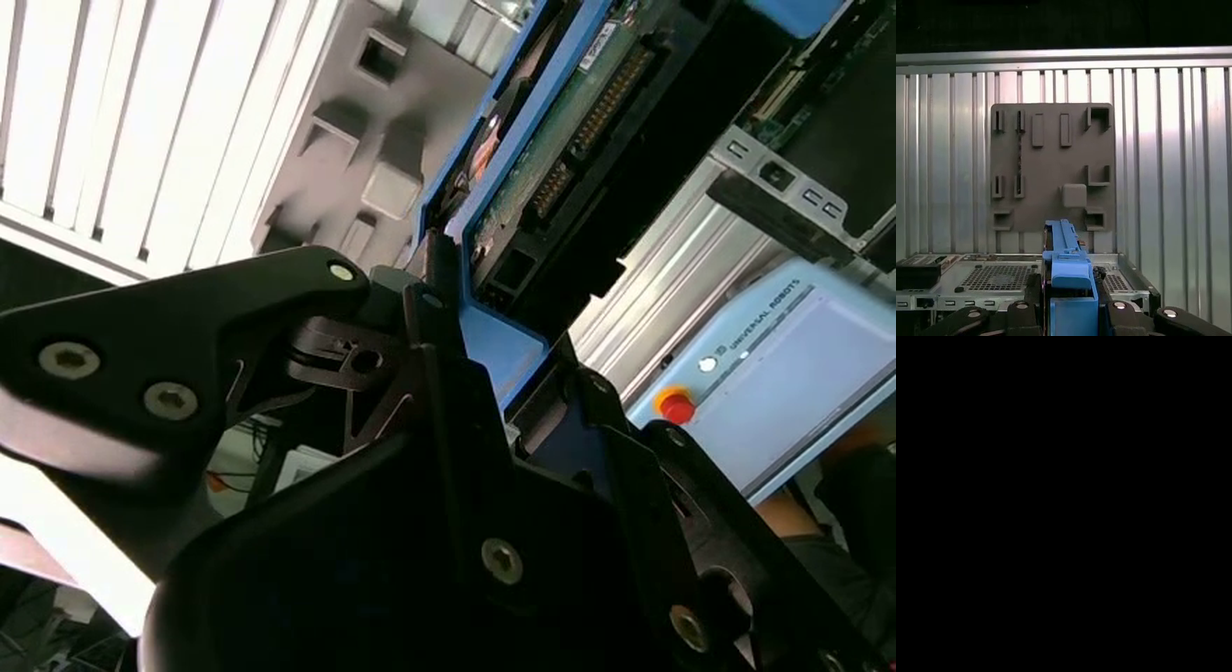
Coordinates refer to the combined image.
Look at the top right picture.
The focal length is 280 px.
Pixel <1070, 163> is at a depth of 46.8 centimeters.
The depth of pixel <1103, 322> is 11.1 centimeters.
The Euclidean distance from pixel <1222, 222> to pixel <1103, 322> measures 45.0 centimeters.
The range from the camera to pixel <1218, 267> is 48.1 centimeters.
From pixel <1070, 163> to pixel <970, 220> it is 19.6 centimeters.
Going straight from pixel <1218, 267> to pixel <1086, 167> covers 28.3 centimeters.
The camera is separated from pixel <1086, 167> by 46.4 centimeters.
